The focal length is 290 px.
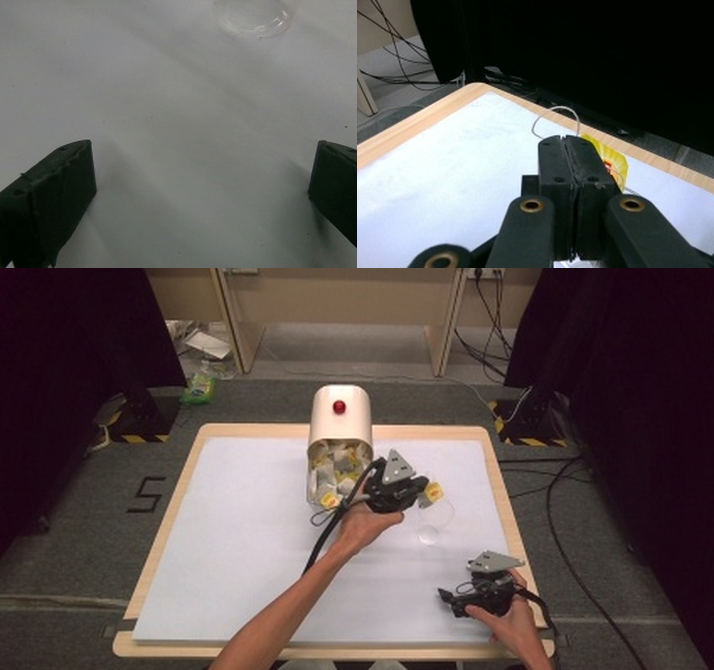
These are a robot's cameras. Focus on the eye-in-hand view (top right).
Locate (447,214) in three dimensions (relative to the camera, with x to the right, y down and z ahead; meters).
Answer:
(-0.090, 0.082, 0.289)

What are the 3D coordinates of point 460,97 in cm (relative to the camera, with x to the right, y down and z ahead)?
(-12.8, -6.1, 48.8)

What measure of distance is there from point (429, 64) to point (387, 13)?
55.5cm

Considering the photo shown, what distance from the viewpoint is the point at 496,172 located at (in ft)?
1.09

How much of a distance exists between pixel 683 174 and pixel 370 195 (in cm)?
35.5

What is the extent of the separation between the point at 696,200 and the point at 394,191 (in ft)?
1.06

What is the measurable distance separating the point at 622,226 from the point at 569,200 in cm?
2.0

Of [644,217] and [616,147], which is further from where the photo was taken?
[616,147]

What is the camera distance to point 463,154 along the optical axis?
0.36 metres

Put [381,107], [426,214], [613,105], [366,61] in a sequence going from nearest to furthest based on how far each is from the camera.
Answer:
[426,214], [613,105], [381,107], [366,61]

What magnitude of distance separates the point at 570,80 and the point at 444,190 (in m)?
0.97

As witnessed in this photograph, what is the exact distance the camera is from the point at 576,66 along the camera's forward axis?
3.738 ft

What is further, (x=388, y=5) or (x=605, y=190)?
(x=388, y=5)

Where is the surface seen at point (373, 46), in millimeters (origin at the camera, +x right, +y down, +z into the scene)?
(-830, -447, 1474)

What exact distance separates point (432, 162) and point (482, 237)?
127 mm

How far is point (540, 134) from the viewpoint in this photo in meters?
0.38

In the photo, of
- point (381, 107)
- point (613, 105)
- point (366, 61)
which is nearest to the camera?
point (613, 105)

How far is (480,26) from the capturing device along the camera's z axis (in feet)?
4.66

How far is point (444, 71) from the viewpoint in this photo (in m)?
1.54

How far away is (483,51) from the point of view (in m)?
1.51

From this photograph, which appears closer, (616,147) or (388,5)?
(616,147)

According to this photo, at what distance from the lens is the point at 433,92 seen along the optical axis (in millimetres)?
1787

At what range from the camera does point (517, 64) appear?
139.5 cm
